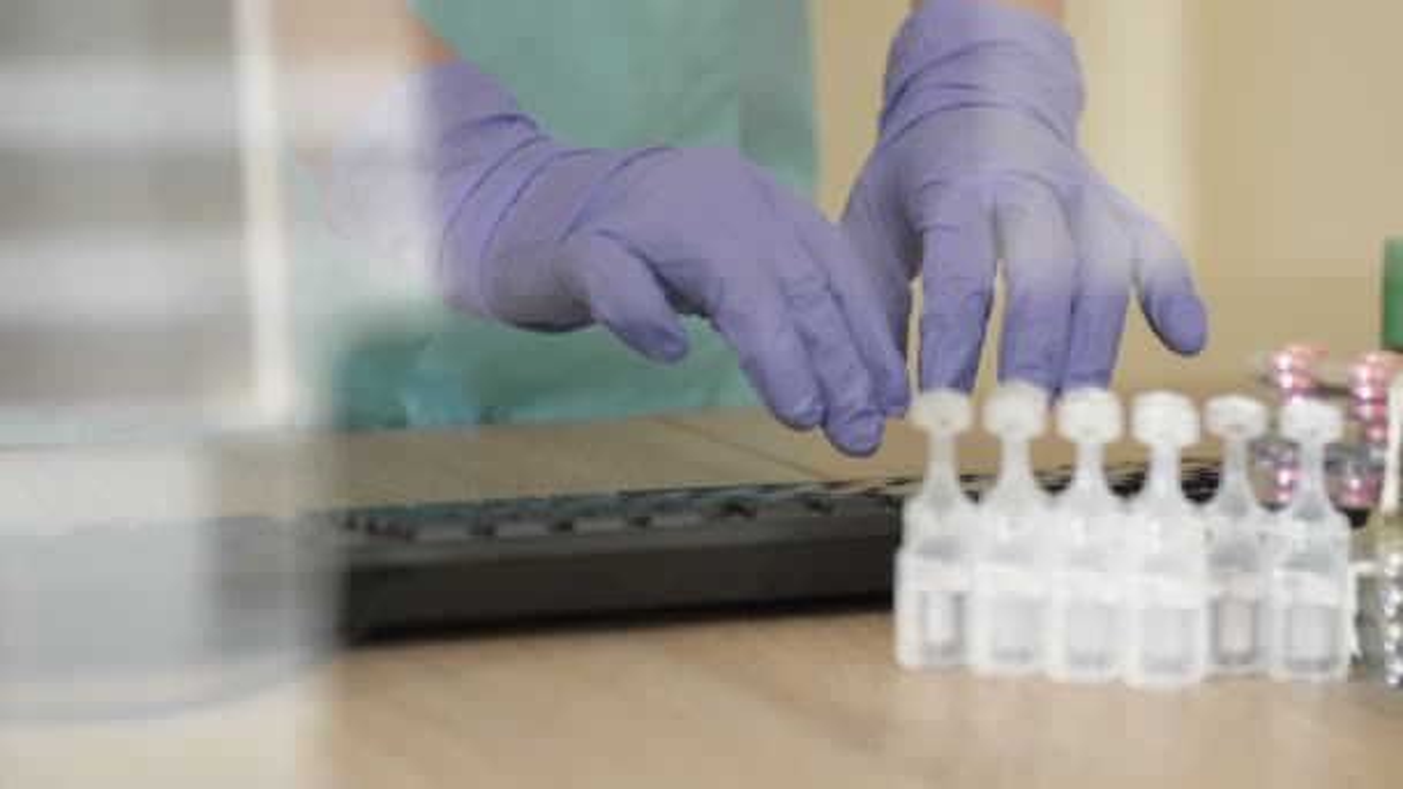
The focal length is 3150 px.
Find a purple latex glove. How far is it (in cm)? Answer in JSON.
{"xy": [621, 248], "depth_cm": 108.5}
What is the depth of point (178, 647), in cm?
95.1
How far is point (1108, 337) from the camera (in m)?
1.114
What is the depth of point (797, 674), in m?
0.945
